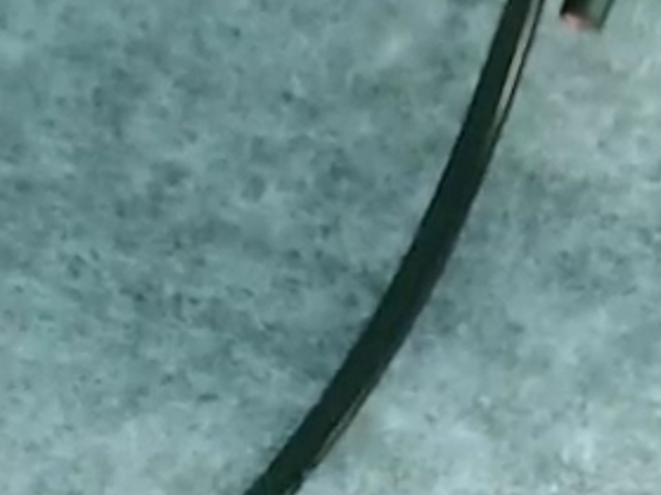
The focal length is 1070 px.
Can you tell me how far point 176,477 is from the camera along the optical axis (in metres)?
0.13

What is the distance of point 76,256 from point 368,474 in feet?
0.14

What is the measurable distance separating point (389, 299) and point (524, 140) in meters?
0.02

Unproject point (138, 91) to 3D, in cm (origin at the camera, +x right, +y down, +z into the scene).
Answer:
(-2.2, -1.8, 12.7)

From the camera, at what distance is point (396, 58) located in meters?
0.12

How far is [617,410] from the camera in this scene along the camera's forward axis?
130mm

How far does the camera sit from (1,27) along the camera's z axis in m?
0.13

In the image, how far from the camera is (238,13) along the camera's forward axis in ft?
0.41

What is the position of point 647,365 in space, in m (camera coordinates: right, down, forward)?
(0.039, 0.014, 0.128)

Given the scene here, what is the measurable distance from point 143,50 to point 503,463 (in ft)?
0.21

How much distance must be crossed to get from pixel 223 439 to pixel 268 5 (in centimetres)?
5.2

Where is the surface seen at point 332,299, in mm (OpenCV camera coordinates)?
(0, 6, 129)

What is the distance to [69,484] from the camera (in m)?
0.14

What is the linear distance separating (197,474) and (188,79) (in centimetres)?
4.8

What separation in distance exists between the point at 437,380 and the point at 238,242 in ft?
0.10

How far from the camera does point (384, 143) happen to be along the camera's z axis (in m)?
0.13

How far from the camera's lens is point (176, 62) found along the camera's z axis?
12.6 cm

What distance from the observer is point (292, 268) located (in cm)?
12.9
